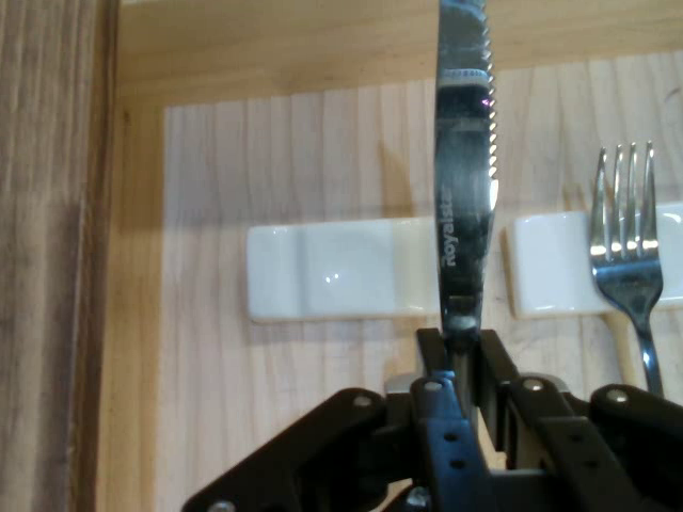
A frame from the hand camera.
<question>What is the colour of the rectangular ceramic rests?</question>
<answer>Glossy white</answer>
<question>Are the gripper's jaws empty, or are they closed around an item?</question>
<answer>The gripper's jaws are closed around a knife.</answer>
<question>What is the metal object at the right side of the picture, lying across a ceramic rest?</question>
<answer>A fork</answer>
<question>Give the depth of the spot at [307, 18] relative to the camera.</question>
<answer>approximately 11.0 inches</answer>
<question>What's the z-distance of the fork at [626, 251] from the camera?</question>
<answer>approximately 10.4 inches</answer>
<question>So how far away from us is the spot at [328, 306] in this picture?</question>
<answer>approximately 11.5 inches</answer>
